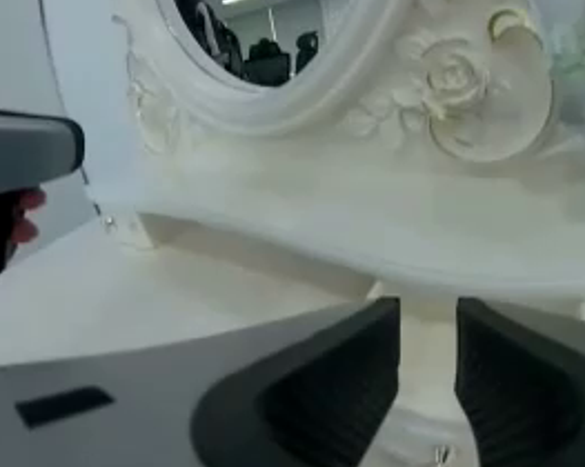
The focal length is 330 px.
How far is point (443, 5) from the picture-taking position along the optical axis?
204 mm

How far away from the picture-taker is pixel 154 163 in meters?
0.619

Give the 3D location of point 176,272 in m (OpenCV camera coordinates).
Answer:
(-0.152, 0.053, 0.480)

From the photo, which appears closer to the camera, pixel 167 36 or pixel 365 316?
pixel 365 316

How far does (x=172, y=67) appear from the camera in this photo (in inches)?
18.52

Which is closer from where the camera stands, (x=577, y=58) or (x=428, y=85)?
(x=577, y=58)

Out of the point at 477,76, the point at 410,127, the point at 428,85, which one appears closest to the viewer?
the point at 477,76

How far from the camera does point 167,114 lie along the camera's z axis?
1.770ft

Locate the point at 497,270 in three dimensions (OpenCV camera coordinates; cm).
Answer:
(11.8, 2.8, 18.1)

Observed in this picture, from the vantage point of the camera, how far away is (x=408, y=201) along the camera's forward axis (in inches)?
11.12

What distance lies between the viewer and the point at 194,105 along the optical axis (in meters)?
0.464

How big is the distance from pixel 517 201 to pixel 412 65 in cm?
14.9

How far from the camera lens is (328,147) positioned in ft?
1.211

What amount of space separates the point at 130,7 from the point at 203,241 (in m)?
0.371

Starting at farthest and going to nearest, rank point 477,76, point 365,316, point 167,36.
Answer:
point 167,36 > point 477,76 > point 365,316

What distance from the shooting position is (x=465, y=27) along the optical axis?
0.205 meters

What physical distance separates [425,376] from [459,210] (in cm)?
13.3

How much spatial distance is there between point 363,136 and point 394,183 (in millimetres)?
60

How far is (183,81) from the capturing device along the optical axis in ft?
1.523

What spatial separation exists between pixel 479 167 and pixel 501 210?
0.058 metres

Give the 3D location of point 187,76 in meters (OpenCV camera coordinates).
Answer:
(-0.158, -0.208, 0.461)

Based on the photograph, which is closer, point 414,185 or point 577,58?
point 577,58

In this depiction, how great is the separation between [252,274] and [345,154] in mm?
181
